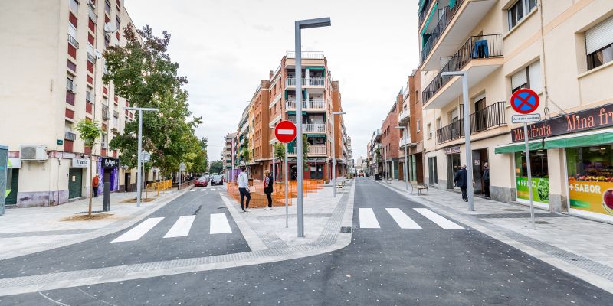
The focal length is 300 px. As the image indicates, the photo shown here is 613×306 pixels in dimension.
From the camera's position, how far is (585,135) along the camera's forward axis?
26.6 feet

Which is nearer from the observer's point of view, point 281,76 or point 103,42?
point 103,42

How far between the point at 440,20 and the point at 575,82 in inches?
404

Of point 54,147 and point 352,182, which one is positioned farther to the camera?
point 352,182

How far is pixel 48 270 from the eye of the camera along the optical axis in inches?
194

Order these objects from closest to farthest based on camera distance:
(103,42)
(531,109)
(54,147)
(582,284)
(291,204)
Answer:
(582,284), (531,109), (291,204), (54,147), (103,42)

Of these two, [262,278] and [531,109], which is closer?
[262,278]

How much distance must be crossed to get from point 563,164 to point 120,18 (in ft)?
108

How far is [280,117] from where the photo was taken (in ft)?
122

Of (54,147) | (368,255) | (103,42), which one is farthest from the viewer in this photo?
(103,42)

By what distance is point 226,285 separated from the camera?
13.3 feet

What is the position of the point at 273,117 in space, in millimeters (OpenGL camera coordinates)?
(-4758, 5086, -42344)

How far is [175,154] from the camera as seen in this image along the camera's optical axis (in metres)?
20.9

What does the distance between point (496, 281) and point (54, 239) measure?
9.36 m

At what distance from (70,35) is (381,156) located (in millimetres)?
55607

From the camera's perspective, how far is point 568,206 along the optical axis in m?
9.41

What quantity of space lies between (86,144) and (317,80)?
92.3ft

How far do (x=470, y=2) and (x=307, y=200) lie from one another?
1211cm

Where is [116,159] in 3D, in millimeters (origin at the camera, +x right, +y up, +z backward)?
(-16559, -566, -25797)

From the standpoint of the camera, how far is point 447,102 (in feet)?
65.3

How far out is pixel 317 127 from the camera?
120 feet

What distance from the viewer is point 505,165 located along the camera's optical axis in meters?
13.0

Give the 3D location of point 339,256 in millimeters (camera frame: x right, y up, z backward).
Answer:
(582, -1854, -5297)
